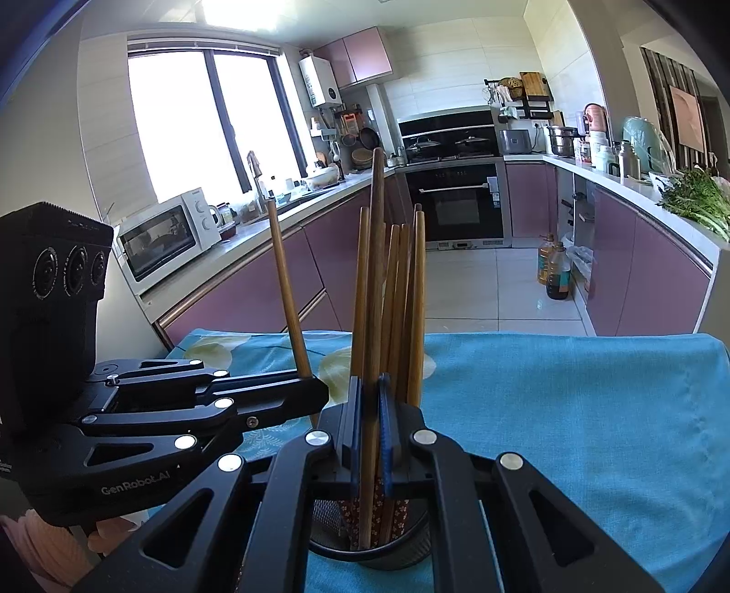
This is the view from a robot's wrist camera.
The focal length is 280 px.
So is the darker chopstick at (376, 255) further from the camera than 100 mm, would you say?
Yes.
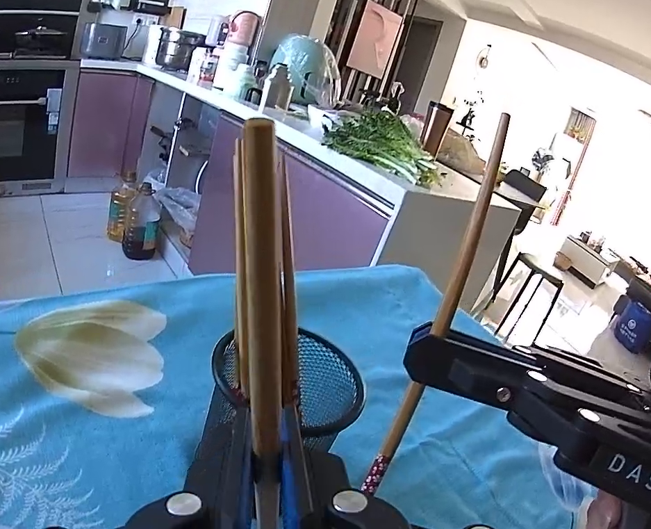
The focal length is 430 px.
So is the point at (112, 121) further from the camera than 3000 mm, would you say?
No.
